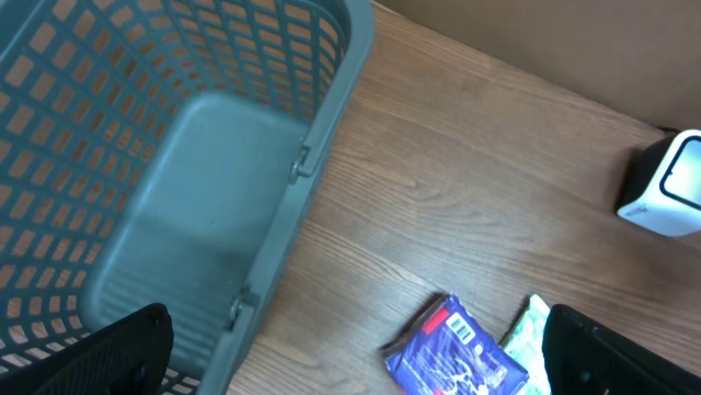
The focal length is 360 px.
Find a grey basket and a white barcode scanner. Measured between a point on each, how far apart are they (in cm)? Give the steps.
Grey basket: at (173, 99), depth ~ 50.0 cm
White barcode scanner: at (661, 195), depth ~ 46.4 cm
Offset in the image plane ~ 67.4 cm
Depth offset = 50.0 - 46.4 = 3.6 cm
Total distance = sqrt(offset in the image plane**2 + depth offset**2) = sqrt(67.4**2 + 3.6**2) = 67.5 cm
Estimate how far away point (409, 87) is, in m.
0.571
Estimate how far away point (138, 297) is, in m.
0.470
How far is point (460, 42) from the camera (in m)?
0.594
